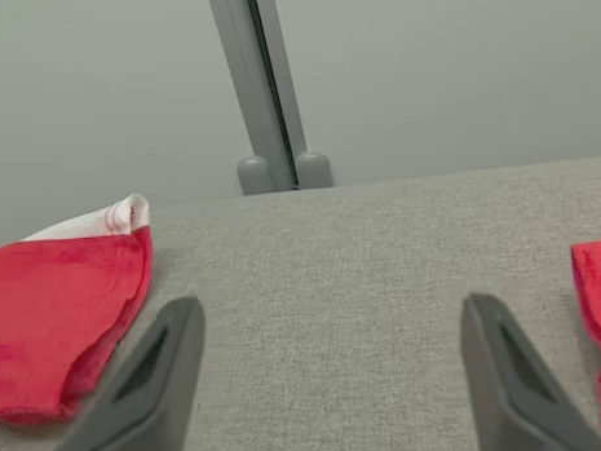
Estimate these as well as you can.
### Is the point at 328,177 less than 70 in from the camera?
Yes

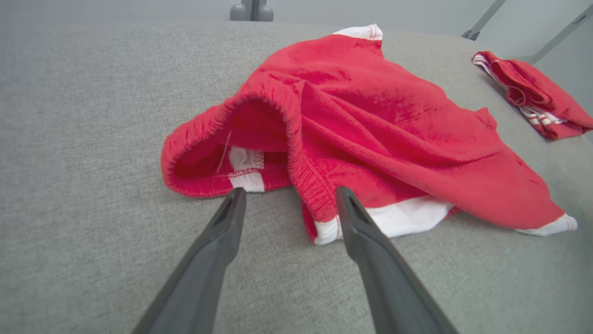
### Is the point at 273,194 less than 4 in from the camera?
No

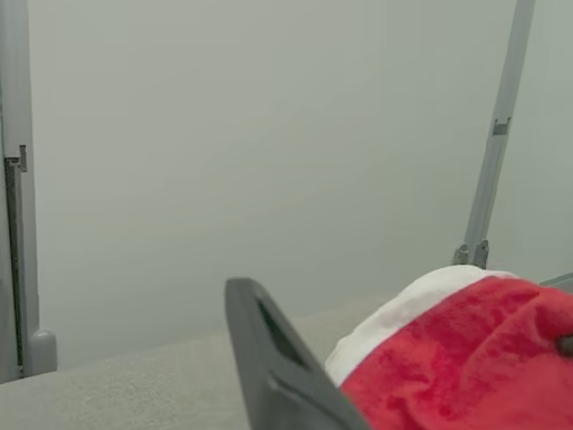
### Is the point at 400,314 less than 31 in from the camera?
Yes

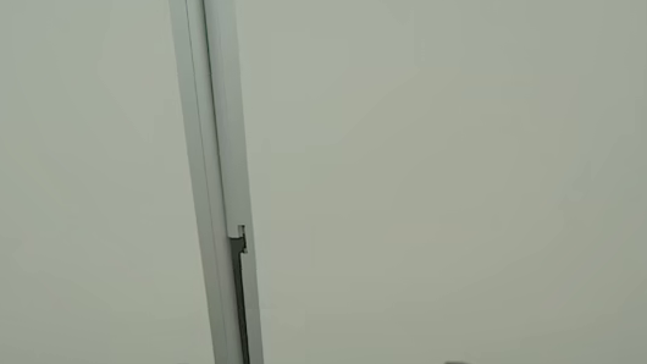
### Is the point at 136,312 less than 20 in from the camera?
No

